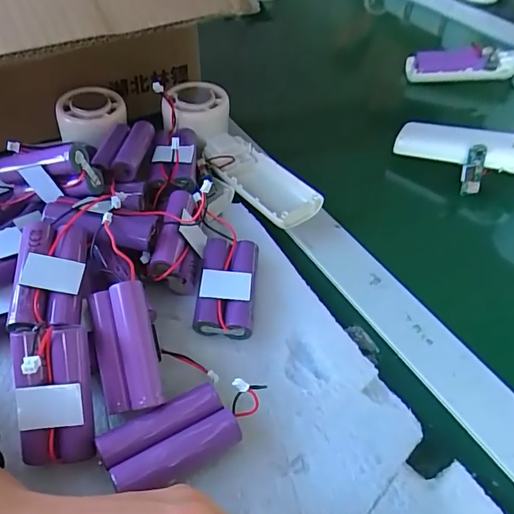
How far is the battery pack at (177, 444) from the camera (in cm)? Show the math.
Edges: (108, 473), (232, 412)
Real size: about 7.0 cm
Apparent size = sqrt((232 - 108)^2 + (473 - 412)^2) = 138 px
Focal length: about 460 px
Distance from the camera = focal length * real size / apparent size = 460 * 7.0 / 138 = 23.3 cm
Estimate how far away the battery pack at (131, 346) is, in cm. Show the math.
Edges: (113, 285), (138, 411)
Real size: about 6.8 cm
Apparent size = sqrt((138 - 113)^2 + (411 - 285)^2) = 128 px
Distance from the camera = focal length * real size / apparent size = 460 * 6.8 / 128 = 24.4 cm
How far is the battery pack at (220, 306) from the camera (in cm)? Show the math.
Edges: (240, 240), (229, 338)
Real size: about 6.3 cm
Apparent size = sqrt((240 - 229)^2 + (338 - 240)^2) = 99 px
Distance from the camera = focal length * real size / apparent size = 460 * 6.3 / 99 = 29.3 cm
